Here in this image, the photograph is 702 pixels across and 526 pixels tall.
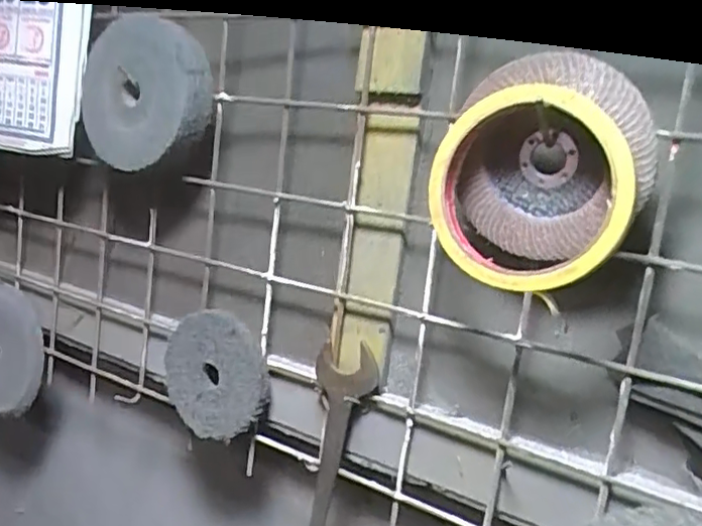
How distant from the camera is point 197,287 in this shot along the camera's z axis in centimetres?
46.3

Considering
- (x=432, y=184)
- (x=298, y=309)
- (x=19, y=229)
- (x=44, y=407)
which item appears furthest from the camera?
(x=44, y=407)

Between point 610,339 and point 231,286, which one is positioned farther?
point 231,286

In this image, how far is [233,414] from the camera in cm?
41.3

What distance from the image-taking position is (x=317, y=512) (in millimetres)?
399

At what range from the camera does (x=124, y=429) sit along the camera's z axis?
55.6cm

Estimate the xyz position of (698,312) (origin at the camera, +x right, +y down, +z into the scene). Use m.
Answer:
(0.169, 0.024, 0.318)

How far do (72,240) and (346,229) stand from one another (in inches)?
10.36

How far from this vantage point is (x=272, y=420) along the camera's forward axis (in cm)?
41.8

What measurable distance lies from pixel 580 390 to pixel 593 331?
3.2 centimetres

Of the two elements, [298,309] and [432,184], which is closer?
[432,184]

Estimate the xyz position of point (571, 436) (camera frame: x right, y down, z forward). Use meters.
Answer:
(0.117, 0.092, 0.344)

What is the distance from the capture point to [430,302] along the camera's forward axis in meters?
0.359

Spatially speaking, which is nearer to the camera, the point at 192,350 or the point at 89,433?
the point at 192,350

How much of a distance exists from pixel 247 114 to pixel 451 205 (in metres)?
0.173

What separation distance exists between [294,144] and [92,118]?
0.147 meters

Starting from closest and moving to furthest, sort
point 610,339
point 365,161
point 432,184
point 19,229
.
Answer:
point 432,184 < point 610,339 < point 365,161 < point 19,229

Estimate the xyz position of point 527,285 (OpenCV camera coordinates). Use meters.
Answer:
(0.077, 0.010, 0.285)

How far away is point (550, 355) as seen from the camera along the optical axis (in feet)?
1.091

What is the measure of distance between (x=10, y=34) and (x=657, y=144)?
0.432 meters

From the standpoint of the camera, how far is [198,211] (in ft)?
1.521

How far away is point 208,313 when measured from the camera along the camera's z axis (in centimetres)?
42.2

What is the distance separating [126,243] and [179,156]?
8.6 centimetres
